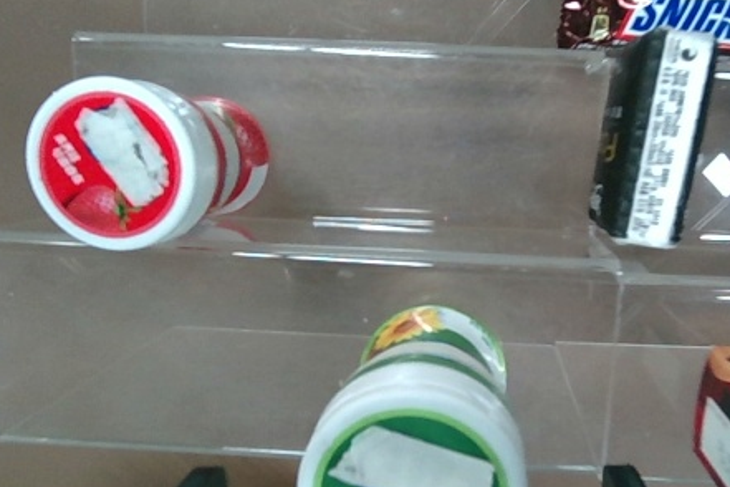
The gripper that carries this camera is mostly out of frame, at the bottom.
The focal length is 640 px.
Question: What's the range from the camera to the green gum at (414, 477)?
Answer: about 14.7 cm

